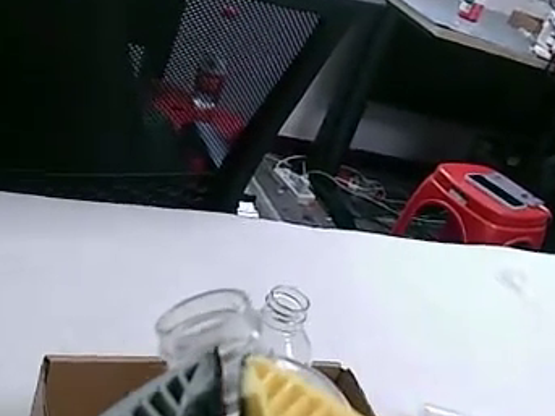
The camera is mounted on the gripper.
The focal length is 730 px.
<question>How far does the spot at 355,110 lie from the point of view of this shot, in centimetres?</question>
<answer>252.8 centimetres</answer>
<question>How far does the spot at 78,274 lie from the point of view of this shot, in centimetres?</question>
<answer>49.4 centimetres</answer>
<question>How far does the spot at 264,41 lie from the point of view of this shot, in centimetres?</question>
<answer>69.4 centimetres</answer>
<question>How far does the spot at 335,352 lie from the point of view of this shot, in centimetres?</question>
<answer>51.7 centimetres</answer>
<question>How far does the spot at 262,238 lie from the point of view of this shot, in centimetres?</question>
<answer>62.7 centimetres</answer>
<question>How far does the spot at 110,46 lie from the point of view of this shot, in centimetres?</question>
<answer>66.1 centimetres</answer>
